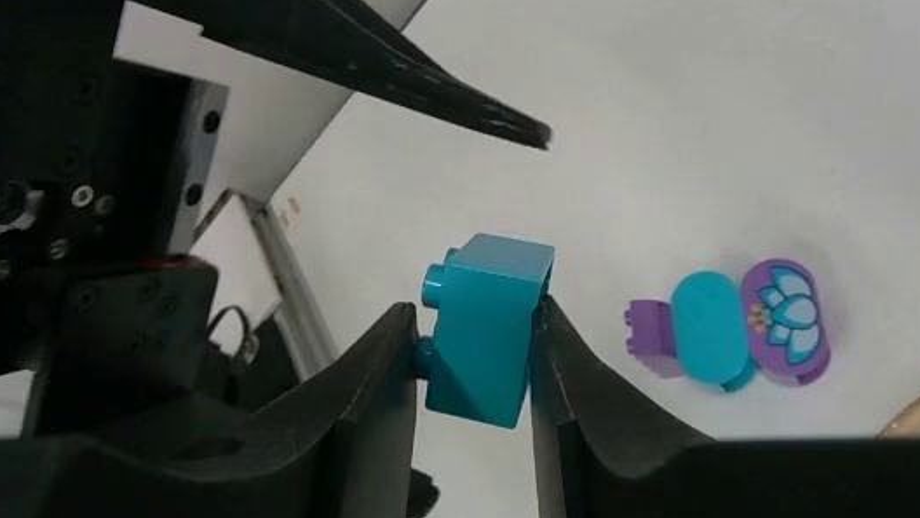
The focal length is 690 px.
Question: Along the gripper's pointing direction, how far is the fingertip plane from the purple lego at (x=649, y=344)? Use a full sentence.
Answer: The gripper's remaining advance to be level with the purple lego at (x=649, y=344) is 11 cm.

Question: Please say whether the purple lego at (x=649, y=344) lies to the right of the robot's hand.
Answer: yes

